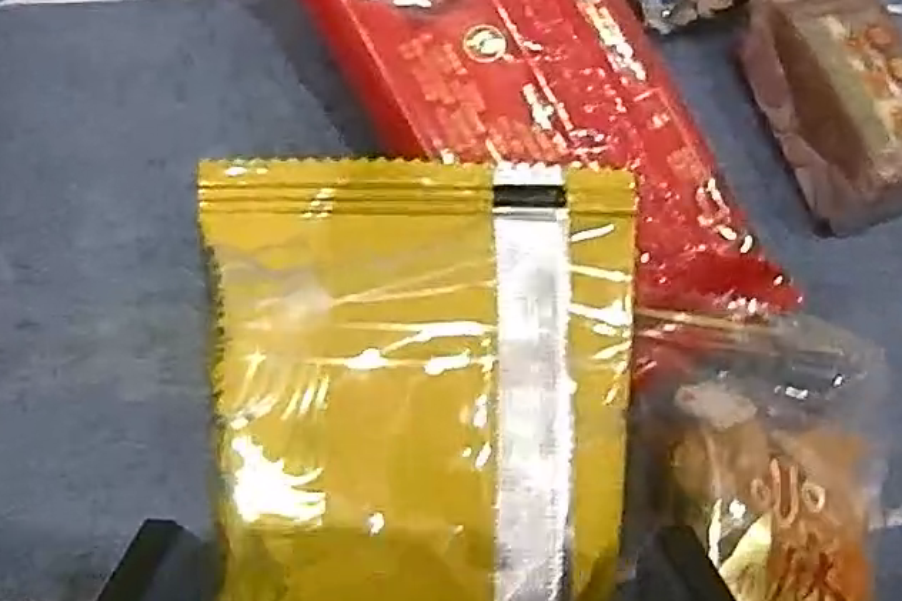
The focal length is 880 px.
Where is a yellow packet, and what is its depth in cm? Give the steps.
Pixel: (418, 387)
Opposite edges: (216, 465), (623, 474)
Span in the image = √((623 - 216)² + (474 - 465)²) = 407 px
Physical span ≈ 6.2 cm
Depth = focal length × physical span / span in the image = 880 × 6.2 / 407 = 13.4 cm
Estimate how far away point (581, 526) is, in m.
0.129
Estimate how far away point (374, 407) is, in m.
0.131
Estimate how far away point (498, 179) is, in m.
0.146
